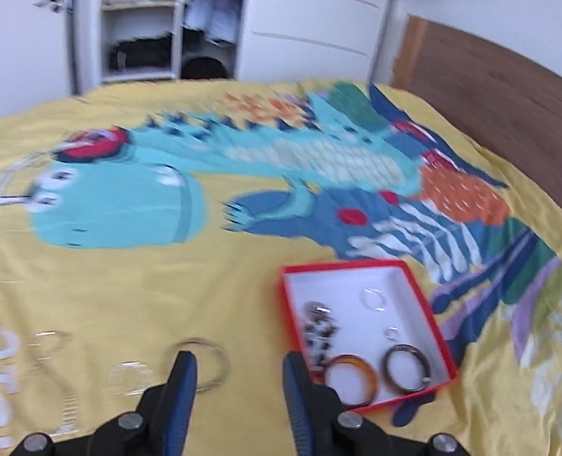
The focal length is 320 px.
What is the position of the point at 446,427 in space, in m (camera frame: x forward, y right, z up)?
(0.318, 0.225, -0.243)

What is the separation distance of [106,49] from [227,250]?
145.6cm

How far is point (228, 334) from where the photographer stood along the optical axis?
373 mm

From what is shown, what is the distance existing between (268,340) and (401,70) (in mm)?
1491

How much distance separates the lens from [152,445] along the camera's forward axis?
0.201ft

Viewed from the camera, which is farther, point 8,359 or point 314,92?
point 314,92

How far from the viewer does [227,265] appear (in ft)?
1.49

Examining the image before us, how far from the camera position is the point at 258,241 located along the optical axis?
0.50 m

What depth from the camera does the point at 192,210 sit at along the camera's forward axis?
1.754 ft

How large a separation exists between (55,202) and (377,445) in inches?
24.35

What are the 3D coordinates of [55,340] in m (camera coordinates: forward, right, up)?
(0.305, -0.274, -0.130)

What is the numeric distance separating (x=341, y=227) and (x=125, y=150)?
1.608 feet

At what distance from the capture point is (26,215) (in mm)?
451

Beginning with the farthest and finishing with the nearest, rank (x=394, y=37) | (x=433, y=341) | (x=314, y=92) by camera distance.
1. (x=394, y=37)
2. (x=314, y=92)
3. (x=433, y=341)

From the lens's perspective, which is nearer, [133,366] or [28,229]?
[133,366]

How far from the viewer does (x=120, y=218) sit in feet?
1.60

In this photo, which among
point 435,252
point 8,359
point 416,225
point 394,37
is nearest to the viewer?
point 8,359

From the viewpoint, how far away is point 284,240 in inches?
20.20

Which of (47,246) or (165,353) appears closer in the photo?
(165,353)

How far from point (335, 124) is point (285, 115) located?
6.39 inches

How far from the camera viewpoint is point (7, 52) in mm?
1189

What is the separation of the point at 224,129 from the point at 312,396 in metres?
0.80

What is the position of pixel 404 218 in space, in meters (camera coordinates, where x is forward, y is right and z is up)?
(0.642, 0.257, 0.026)
